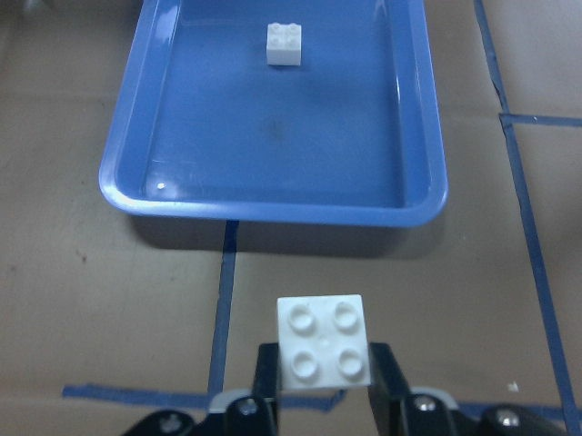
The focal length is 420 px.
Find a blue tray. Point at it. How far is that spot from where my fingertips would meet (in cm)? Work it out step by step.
Where the fingertips would meet: pixel (324, 373), depth ≈ 16.0 cm
Blue tray: pixel (223, 135), depth ≈ 36.9 cm
Forward = object depth - fingertip depth = 36.9 - 16.0 = 20.9 cm
Right of the fingertips ≈ -7.5 cm
Down from the fingertips ≈ -13.0 cm
Straight-line distance = √(forward² + right² + down²) = √(20.9² + (-7.5)² + (-13.0)²) = 25.7 cm
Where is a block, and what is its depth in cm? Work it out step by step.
Pixel: (322, 329)
Opposite edges: (321, 296), (325, 388)
Apparent size = √((325 - 321)² + (388 - 296)²) = 92 px
Actual size ≈ 3.1 cm
Distance = focal length · actual size / apparent size = 420 · 3.1 / 92 = 14.2 cm
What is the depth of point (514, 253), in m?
0.329
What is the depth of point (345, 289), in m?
0.314
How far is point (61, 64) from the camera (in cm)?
40.4
